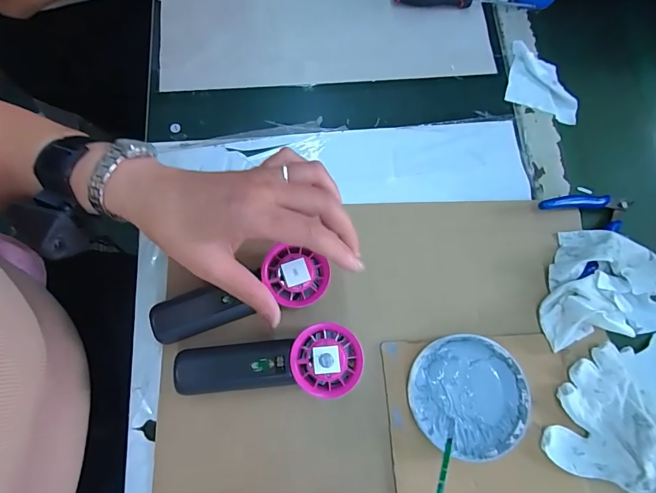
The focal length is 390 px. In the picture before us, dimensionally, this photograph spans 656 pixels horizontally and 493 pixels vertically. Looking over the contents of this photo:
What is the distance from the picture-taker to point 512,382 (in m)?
0.358

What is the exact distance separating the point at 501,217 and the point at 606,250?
94 millimetres

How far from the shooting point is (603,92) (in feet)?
1.829

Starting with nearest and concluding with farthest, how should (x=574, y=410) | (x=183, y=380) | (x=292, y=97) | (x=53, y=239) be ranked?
(x=53, y=239) → (x=183, y=380) → (x=574, y=410) → (x=292, y=97)

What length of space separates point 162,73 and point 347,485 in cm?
45.0

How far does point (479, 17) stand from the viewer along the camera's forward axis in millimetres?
462

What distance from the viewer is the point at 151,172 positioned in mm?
277

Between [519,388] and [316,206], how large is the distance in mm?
245

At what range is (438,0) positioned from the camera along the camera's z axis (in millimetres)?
458

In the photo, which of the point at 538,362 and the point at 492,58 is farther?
the point at 492,58

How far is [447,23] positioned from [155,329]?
0.457 m

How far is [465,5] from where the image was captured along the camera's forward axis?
0.459m

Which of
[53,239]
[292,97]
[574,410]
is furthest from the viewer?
[292,97]

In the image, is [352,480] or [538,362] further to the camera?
[538,362]

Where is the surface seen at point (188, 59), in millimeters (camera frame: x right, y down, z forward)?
(-157, -210, 427)

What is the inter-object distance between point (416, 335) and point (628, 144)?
1.523 feet

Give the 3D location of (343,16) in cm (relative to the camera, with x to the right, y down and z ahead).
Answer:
(1.8, -26.9, 44.9)

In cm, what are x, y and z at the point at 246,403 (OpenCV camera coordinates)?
(-7.4, 14.2, 35.6)

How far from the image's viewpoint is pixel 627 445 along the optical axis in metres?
0.349

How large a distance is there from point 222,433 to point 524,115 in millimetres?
450

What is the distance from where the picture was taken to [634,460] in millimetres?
343

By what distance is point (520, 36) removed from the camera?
1.518ft

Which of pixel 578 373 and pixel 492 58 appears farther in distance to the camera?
pixel 492 58
